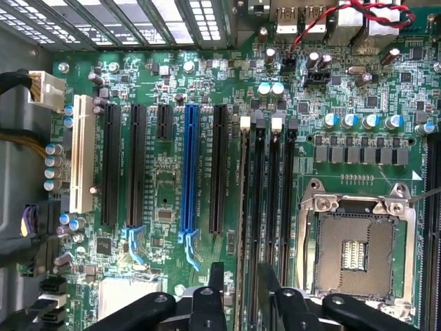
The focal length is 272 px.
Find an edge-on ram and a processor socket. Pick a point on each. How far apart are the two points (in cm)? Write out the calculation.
Edge-on ram: pixel (243, 207), depth ≈ 19.3 cm
Processor socket: pixel (358, 241), depth ≈ 18.5 cm
Difference in the image plane ≈ 8.2 cm
Depth difference = 19.3 - 18.5 = 0.8 cm
Straight-line distance = sqrt(difference in the image plane^2 + depth difference^2) = sqrt(8.2^2 + 0.8^2) = 8.2 cm
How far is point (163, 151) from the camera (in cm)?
20.3
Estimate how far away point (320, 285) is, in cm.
18.7
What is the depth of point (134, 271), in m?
0.21
